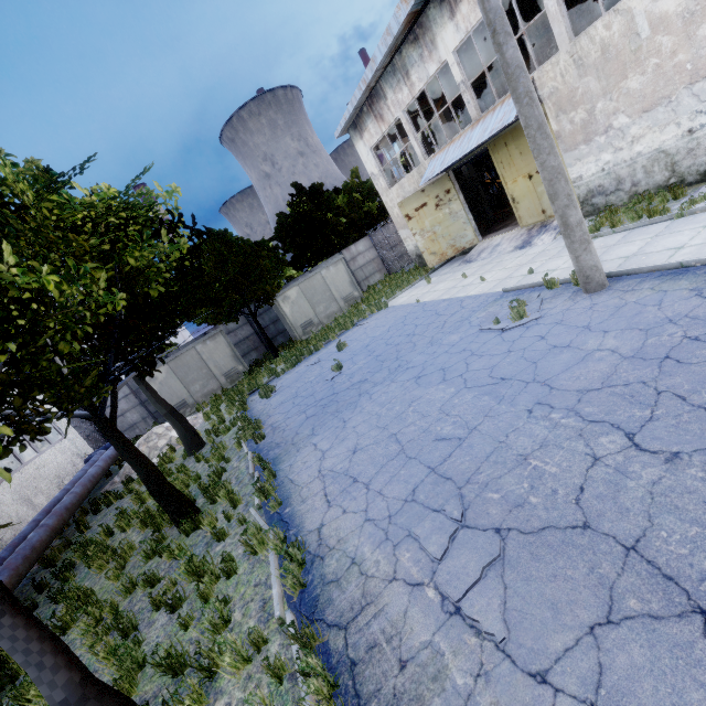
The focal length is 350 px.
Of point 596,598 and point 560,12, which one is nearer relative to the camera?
point 596,598

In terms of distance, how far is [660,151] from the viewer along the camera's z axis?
1060 centimetres

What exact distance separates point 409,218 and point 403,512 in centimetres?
1682

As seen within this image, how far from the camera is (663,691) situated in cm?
232

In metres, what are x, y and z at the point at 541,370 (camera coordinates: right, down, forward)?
(3.33, 0.30, 6.24)

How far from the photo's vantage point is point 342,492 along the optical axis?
6137mm

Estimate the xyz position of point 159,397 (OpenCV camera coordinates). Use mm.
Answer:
(-7031, 1623, 12820)

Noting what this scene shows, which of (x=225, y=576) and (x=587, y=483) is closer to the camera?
(x=587, y=483)

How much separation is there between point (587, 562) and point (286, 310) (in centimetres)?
2078

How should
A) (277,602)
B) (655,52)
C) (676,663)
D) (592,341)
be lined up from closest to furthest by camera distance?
1. (676,663)
2. (277,602)
3. (592,341)
4. (655,52)

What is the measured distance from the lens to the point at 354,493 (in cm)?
593

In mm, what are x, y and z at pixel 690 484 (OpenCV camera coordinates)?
(3183, 1245, 3334)

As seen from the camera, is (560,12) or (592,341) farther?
(560,12)

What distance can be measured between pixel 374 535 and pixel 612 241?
1031cm

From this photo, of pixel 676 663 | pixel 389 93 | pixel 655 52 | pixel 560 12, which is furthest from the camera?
pixel 389 93

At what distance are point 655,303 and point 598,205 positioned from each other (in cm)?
884

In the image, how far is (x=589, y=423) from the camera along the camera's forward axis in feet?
15.2

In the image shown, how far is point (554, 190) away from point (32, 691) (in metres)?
12.5

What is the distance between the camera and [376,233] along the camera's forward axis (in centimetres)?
2692

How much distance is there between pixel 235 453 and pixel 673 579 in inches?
400

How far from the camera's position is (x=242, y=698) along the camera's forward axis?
3795 millimetres

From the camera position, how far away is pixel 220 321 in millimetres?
19984

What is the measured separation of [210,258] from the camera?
65.8ft
